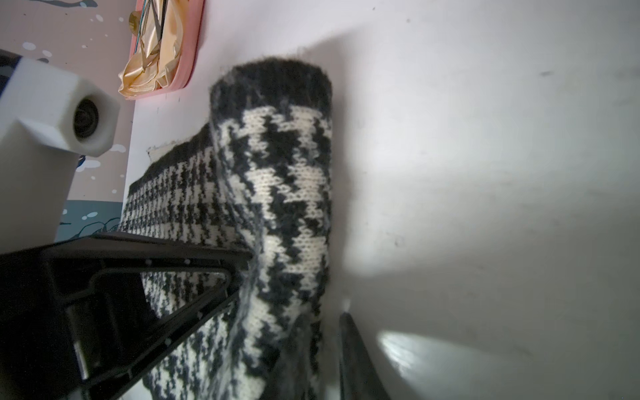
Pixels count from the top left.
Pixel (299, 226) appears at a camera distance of 3.2 inches.
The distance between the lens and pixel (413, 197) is 3.2 inches.
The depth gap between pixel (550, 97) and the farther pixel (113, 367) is 1.3 inches.
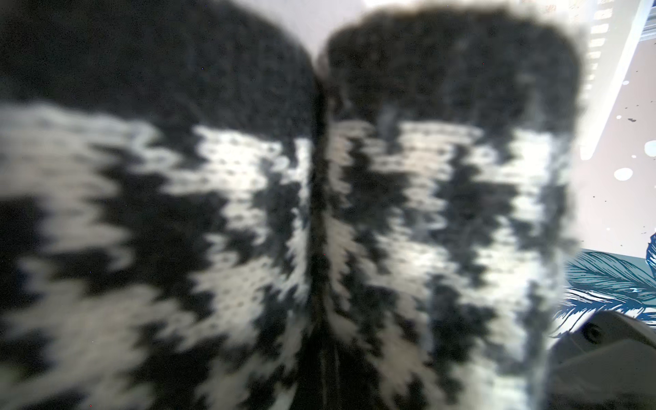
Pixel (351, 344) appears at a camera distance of 2.7 inches.
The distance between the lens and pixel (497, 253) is 2.0 inches.
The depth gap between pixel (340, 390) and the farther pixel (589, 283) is 17.0 inches.
